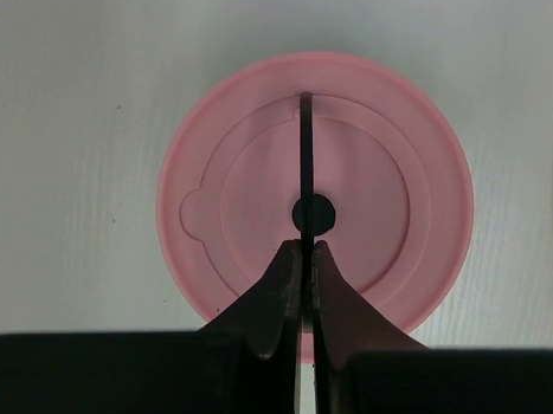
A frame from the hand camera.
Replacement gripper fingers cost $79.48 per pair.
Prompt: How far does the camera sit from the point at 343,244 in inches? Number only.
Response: 7.1

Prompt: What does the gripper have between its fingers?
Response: A thin dark stick

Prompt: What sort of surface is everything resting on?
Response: Things are resting on a plain, pale greyish-white surface.

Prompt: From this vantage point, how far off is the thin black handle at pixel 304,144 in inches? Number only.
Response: 6.7

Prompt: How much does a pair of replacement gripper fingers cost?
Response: A pair of replacement gripper fingers costs $79.48.

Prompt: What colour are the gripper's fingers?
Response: The gripper's fingers are black.

